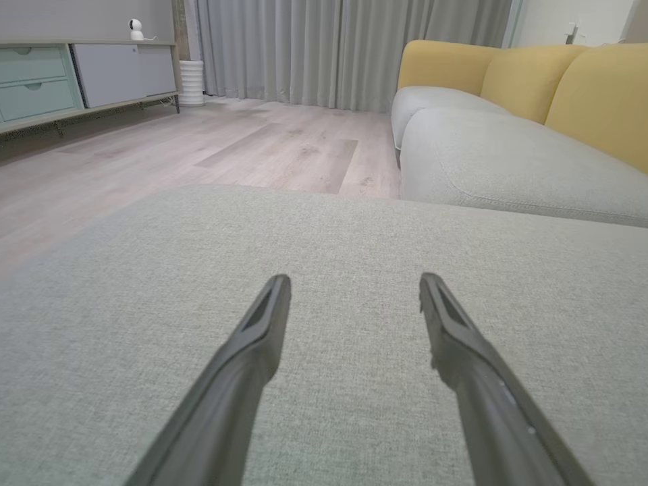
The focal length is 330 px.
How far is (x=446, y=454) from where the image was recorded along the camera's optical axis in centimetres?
14.4

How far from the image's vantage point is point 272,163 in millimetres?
1713

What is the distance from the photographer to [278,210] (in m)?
0.38

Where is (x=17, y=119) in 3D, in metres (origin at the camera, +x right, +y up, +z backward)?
(-1.337, 0.542, -1.515)

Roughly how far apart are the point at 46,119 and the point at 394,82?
2762mm

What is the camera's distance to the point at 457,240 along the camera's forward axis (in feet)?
1.02

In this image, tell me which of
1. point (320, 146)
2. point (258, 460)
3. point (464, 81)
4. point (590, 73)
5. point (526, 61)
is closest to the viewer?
point (258, 460)

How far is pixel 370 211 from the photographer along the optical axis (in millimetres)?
377

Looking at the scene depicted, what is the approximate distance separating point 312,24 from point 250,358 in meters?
3.72

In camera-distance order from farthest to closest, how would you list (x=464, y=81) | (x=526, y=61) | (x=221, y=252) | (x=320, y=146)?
1. (x=464, y=81)
2. (x=320, y=146)
3. (x=526, y=61)
4. (x=221, y=252)

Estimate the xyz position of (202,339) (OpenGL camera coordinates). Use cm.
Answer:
(-7.4, -5.9, -20.5)

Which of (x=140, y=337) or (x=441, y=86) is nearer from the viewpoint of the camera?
(x=140, y=337)

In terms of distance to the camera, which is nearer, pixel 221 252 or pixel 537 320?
pixel 537 320

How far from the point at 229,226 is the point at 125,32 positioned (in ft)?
9.58

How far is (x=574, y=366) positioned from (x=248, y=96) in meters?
3.86

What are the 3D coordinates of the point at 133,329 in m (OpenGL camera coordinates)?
(-0.119, -0.054, -0.214)

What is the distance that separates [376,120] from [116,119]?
2.00 metres

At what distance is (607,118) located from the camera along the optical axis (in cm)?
98.5

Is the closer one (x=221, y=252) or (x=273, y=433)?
(x=273, y=433)

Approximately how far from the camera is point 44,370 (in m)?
0.19

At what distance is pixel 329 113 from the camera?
10.263 ft

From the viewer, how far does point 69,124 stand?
2.18 meters

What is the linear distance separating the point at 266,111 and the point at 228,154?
1396 mm
